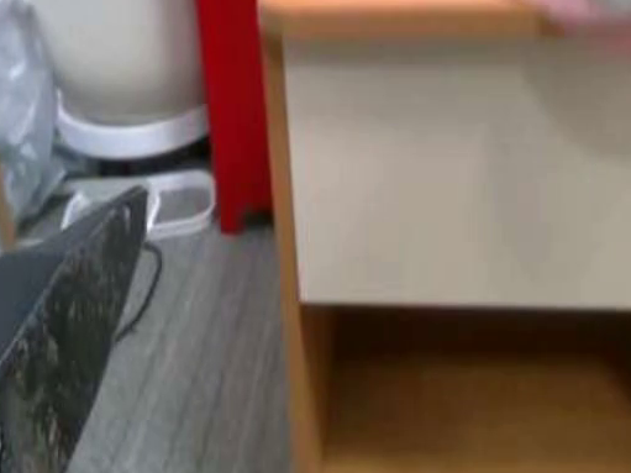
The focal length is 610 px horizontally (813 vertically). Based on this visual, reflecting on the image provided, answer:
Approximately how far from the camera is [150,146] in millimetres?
1051

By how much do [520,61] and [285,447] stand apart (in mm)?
470

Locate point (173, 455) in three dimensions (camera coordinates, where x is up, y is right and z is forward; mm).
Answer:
(-184, -160, 700)

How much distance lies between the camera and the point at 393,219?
15.15 inches

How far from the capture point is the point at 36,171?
99.1 centimetres

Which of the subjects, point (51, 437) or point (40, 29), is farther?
point (40, 29)

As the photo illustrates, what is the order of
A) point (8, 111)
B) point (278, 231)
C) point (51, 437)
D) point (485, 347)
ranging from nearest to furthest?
point (51, 437) < point (278, 231) < point (485, 347) < point (8, 111)

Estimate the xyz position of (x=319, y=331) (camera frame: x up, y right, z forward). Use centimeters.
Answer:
(-6.3, 0.3, 54.8)

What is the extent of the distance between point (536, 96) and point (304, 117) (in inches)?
5.30

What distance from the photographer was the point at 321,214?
0.39 metres

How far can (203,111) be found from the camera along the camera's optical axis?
1.08m

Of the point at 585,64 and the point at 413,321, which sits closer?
the point at 585,64

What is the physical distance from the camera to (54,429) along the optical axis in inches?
3.70

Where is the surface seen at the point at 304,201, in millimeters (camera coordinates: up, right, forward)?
(17, -7, 385)

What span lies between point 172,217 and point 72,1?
0.30 m

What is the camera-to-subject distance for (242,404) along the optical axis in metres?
0.74

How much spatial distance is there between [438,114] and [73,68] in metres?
0.81

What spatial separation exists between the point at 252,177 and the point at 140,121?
232mm

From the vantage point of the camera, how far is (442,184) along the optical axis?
1.215ft

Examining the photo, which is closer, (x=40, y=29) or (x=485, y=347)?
(x=485, y=347)

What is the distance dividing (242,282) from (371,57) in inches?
23.41

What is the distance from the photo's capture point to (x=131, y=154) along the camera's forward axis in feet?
3.44

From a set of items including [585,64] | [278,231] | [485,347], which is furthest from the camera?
[485,347]
